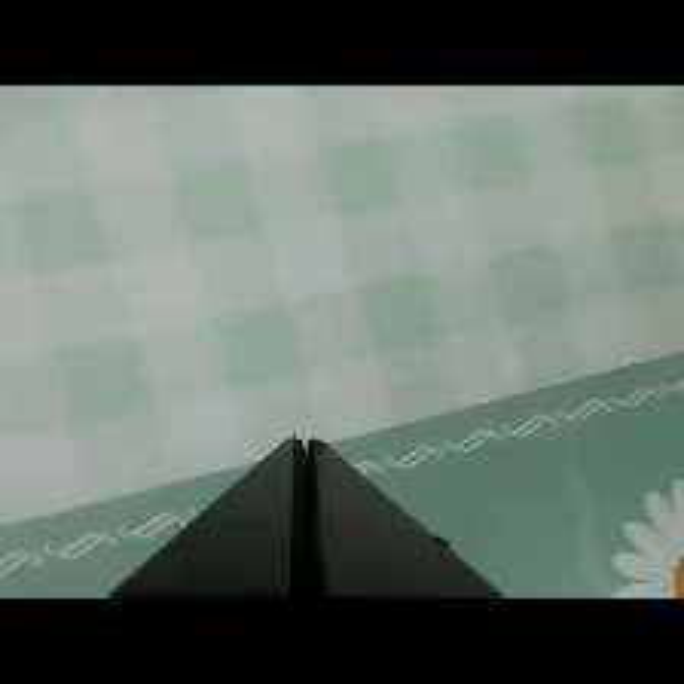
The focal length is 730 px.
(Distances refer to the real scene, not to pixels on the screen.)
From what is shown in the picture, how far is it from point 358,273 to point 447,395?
8.2 cm

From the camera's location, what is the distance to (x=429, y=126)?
0.408m

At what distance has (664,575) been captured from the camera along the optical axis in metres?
0.418

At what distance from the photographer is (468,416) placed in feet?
1.311

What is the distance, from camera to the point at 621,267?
1.398ft

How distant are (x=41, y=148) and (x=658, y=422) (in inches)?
14.46

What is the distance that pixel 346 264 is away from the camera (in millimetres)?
390

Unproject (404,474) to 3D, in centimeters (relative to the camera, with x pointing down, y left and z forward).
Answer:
(6.4, -4.5, 38.9)

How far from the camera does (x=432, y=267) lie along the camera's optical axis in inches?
15.79

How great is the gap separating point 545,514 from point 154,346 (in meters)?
0.230

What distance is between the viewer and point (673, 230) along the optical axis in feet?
1.428

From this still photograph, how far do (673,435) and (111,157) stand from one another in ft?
1.140

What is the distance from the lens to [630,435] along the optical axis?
16.52 inches

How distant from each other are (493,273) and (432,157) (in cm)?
7.3

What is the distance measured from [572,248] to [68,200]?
0.905ft

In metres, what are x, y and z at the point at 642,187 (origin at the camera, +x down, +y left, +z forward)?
(-0.098, -0.192, 0.434)

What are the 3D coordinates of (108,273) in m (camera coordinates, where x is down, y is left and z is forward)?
(-0.040, 0.104, 0.363)

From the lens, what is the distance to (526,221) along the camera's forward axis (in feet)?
1.365
